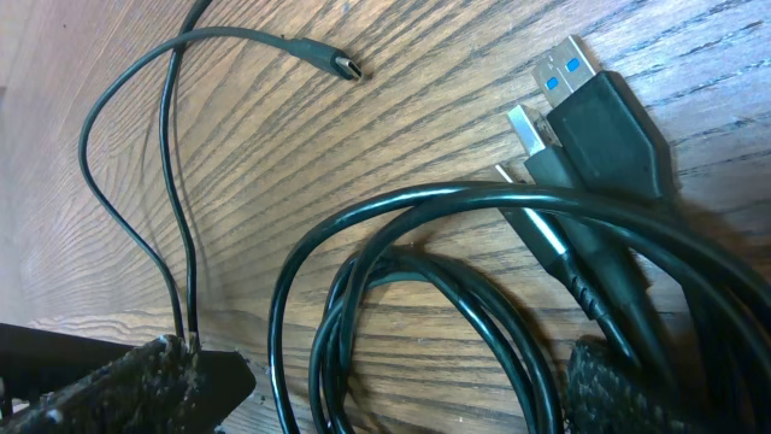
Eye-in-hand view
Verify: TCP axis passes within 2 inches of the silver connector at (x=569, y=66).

no

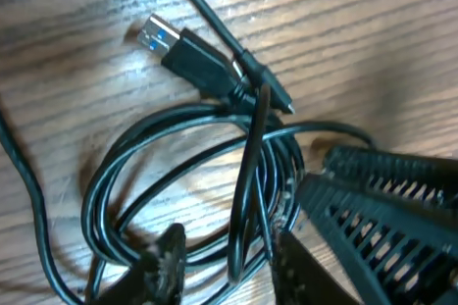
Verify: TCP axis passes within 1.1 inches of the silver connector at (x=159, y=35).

no

